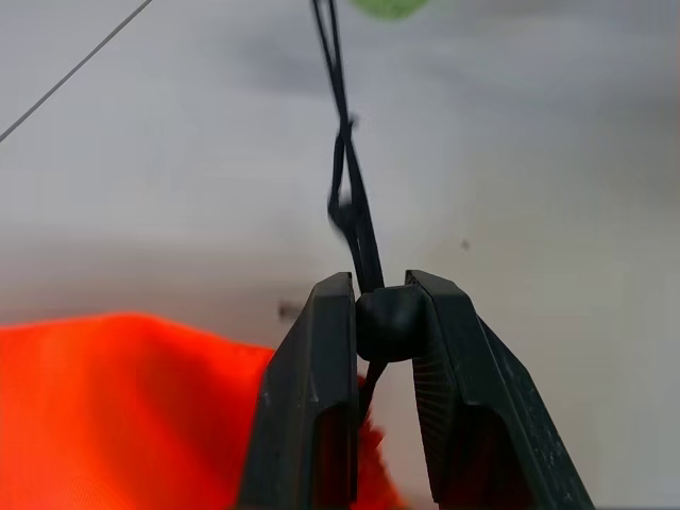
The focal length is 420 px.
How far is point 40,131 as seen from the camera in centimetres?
16.7

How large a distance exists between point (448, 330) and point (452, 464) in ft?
0.070

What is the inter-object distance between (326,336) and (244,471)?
24 mm

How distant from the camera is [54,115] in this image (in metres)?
0.172

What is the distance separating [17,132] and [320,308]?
164 mm

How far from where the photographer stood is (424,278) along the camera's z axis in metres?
0.093

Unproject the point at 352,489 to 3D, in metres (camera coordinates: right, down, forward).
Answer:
(0.002, 0.037, 0.066)

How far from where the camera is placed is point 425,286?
0.286ft

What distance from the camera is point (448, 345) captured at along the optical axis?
68 millimetres

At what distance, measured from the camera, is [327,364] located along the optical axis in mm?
64

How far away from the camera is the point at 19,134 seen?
6.52 inches

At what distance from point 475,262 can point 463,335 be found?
0.074 meters

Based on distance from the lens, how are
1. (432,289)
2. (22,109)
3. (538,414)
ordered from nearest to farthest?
(538,414) < (432,289) < (22,109)

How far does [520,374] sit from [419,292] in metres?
0.027

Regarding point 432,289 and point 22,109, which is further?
point 22,109

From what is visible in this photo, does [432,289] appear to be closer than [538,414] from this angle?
No

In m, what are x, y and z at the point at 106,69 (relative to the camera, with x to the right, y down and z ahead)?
(-0.104, -0.084, 0.187)

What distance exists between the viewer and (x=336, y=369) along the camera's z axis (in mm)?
63

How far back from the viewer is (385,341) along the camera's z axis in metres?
0.083

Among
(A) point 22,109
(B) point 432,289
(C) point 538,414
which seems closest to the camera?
(C) point 538,414

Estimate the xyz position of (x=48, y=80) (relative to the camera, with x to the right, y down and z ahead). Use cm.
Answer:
(-12.7, -7.7, 18.2)
